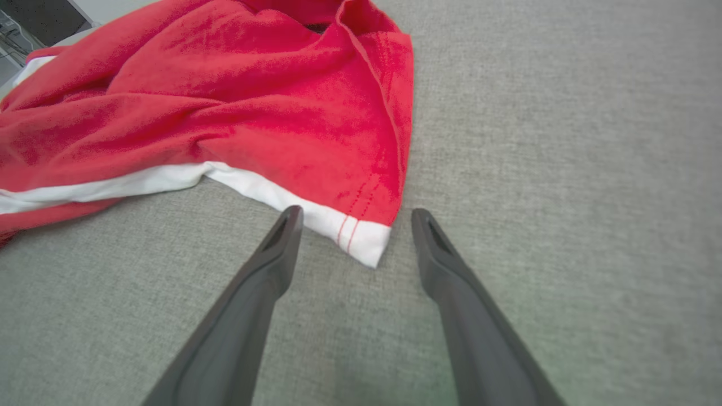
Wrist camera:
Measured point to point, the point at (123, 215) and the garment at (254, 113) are 90 mm apart.
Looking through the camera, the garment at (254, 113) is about 137 mm away.
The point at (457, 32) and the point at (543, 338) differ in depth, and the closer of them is the point at (543, 338).
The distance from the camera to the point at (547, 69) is 132 mm.
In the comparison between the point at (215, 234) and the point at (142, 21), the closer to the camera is the point at (215, 234).
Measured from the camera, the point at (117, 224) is 143 mm away.
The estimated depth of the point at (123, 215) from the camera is 144 mm.
